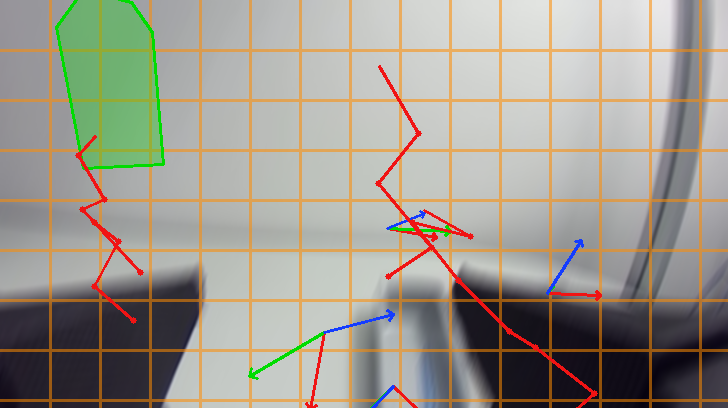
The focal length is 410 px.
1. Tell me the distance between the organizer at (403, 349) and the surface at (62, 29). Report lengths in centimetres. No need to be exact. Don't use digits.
eighty-three centimetres
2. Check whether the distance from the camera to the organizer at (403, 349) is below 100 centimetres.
yes
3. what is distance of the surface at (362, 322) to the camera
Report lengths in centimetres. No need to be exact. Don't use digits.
fifty-five centimetres
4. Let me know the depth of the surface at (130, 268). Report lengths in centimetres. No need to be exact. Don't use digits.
sixty-one centimetres
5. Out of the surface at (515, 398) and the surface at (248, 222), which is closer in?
the surface at (515, 398)
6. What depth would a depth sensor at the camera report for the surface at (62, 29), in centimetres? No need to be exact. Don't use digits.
fifty-nine centimetres
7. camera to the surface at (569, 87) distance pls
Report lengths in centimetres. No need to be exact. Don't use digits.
seventy-three centimetres
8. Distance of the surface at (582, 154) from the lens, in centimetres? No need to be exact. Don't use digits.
seventy-eight centimetres
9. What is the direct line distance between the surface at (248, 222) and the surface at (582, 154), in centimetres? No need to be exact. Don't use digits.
seventy centimetres
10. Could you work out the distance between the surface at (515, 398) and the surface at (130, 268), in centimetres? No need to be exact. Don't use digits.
sixty-nine centimetres
